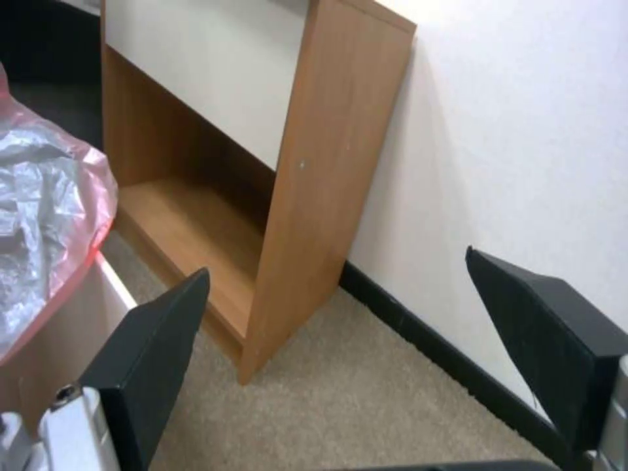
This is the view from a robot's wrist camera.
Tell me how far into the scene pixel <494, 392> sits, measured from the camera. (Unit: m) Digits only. 0.600
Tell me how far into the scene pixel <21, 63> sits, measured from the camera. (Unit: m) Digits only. 0.537
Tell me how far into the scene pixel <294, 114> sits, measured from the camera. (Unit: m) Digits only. 0.346
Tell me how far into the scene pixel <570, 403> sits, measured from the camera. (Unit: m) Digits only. 0.073
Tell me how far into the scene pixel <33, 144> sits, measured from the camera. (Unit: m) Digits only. 0.242
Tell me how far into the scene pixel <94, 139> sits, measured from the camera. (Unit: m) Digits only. 0.682
